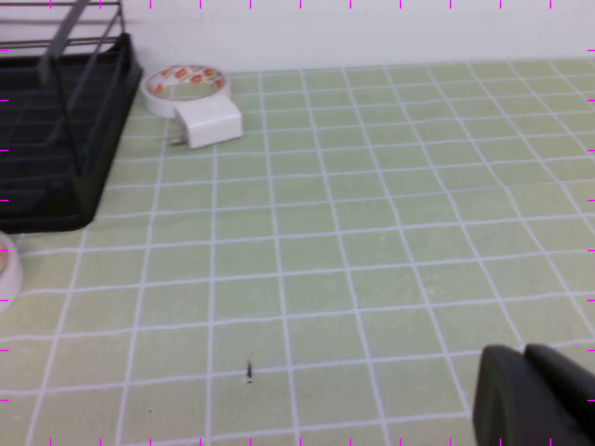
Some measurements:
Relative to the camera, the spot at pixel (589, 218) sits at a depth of 44.4 cm.
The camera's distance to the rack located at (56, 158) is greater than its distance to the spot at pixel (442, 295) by 6.6 cm.
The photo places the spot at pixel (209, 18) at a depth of 62.0 cm.
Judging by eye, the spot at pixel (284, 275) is 39.8 cm from the camera.
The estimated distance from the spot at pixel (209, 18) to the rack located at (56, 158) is 26.4 cm.
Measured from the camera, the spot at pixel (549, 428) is 8.5 cm away.
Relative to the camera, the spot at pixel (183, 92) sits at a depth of 60.9 cm.
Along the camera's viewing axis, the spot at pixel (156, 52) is 63.8 cm out.
